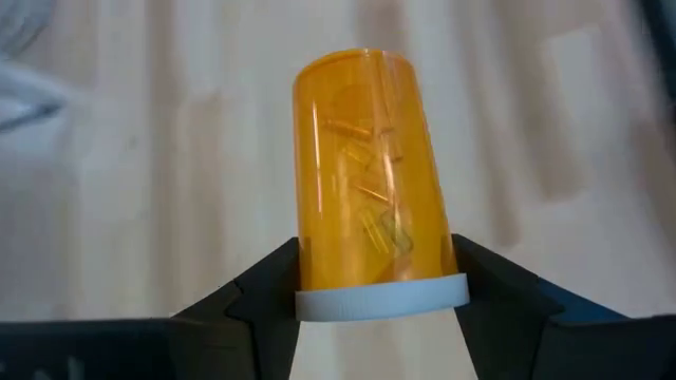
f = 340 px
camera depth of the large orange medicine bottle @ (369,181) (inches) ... 3.3
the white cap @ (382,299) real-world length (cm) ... 4.1
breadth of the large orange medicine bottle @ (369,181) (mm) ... 39
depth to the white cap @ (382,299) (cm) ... 7.3
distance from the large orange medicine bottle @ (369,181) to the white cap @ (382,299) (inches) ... 1.1
